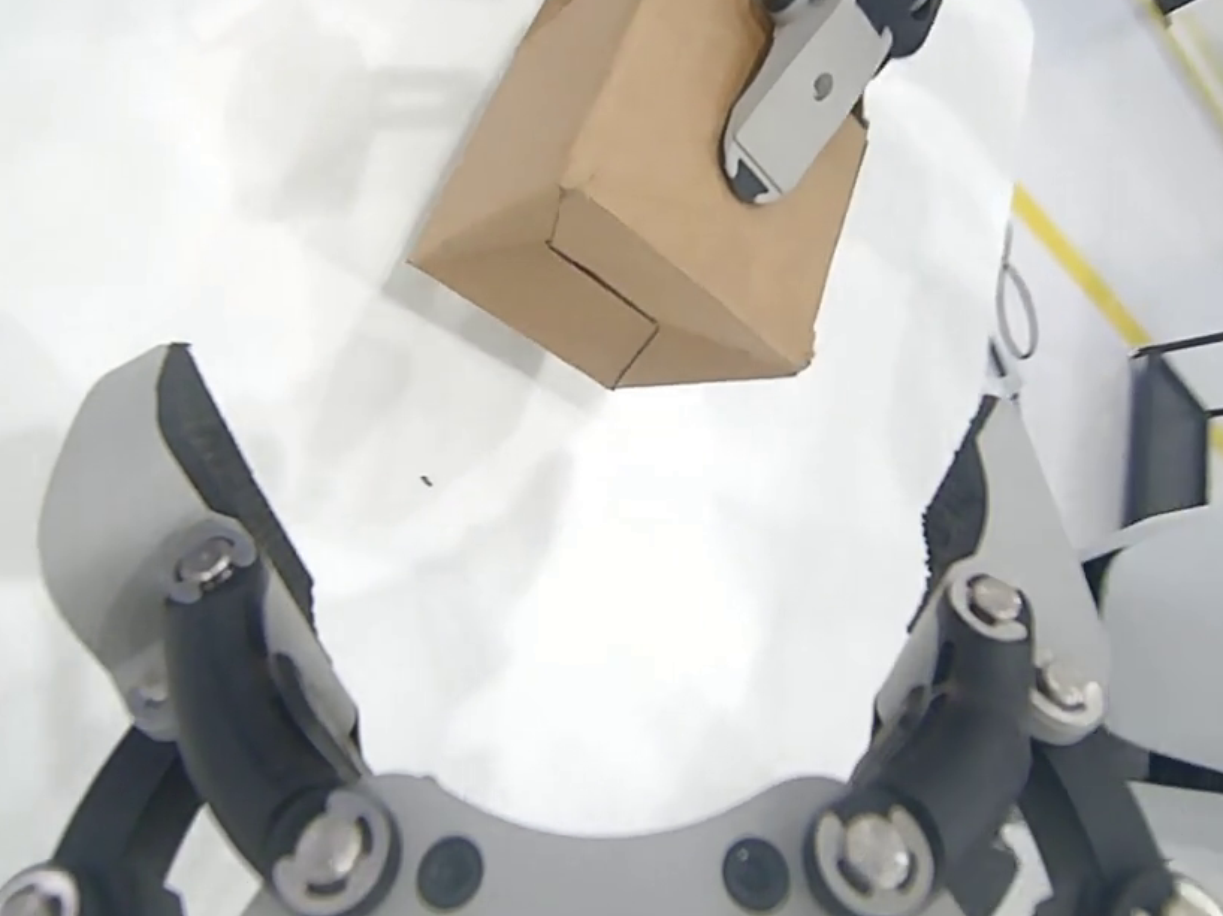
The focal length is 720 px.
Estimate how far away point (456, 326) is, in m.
0.246
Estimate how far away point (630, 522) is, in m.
0.270
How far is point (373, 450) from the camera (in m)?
0.220
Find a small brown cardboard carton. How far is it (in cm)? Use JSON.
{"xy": [585, 217], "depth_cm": 14.7}
